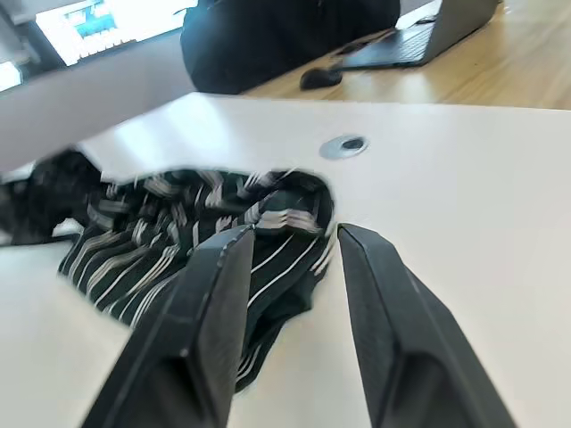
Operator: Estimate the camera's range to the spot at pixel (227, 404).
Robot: Seen from the camera, the spot at pixel (227, 404) lies at a depth of 70 mm.
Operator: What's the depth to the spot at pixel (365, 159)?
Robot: The spot at pixel (365, 159) is at a depth of 295 mm.
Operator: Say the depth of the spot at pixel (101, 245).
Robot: The scene depth at the spot at pixel (101, 245) is 266 mm.
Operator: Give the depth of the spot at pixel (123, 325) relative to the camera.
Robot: Seen from the camera, the spot at pixel (123, 325) lies at a depth of 205 mm.
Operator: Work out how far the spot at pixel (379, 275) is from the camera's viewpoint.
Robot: From the viewpoint of this photo, the spot at pixel (379, 275) is 65 mm away.
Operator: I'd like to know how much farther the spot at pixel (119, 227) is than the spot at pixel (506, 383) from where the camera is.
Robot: The spot at pixel (119, 227) sits deeper in the scene than the spot at pixel (506, 383), by 163 mm.
